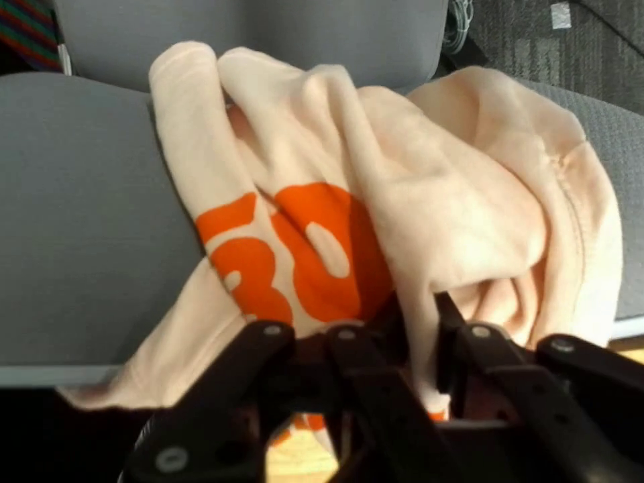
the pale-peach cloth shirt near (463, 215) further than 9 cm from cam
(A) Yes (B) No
A
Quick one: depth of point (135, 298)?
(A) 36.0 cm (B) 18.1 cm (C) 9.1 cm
B
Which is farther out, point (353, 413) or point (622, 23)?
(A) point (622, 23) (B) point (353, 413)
A
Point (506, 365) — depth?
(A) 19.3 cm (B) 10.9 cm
B
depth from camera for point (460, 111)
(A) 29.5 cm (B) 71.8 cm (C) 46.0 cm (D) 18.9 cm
D
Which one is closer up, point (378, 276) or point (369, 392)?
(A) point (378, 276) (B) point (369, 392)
B
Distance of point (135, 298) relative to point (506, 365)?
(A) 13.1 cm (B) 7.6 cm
A
